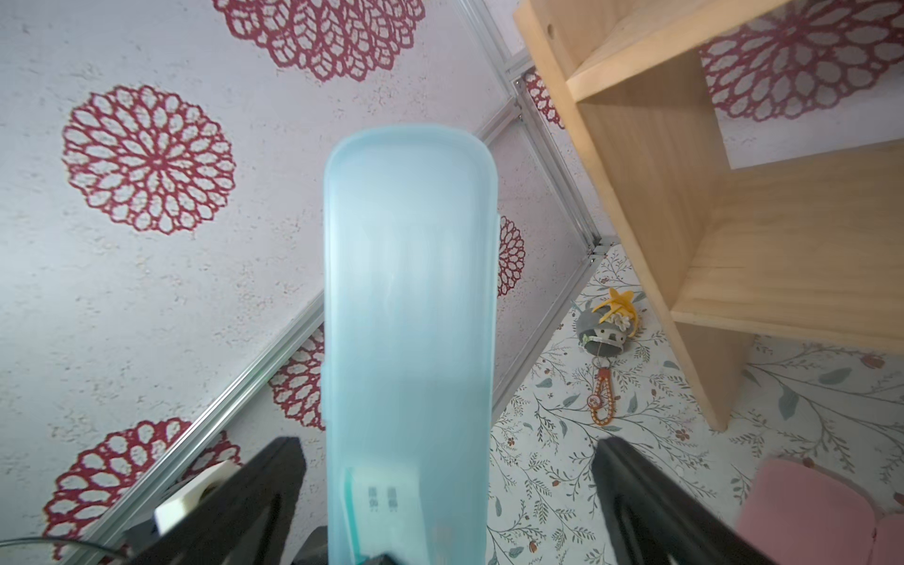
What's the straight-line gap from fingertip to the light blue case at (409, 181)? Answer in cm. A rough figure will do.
9 centimeters
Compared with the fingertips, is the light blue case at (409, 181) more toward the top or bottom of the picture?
top
